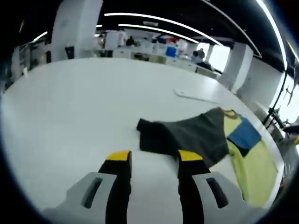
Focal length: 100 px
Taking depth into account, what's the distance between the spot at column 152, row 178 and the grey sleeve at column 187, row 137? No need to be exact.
approximately 10 cm

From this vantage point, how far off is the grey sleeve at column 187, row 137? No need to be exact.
approximately 18 cm

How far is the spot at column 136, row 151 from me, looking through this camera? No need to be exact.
approximately 15 cm

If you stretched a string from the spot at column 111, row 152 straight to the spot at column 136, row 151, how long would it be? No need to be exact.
approximately 4 cm

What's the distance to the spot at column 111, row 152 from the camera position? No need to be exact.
approximately 13 cm

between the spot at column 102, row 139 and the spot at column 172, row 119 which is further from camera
the spot at column 172, row 119

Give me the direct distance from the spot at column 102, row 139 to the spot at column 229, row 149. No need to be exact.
approximately 27 cm

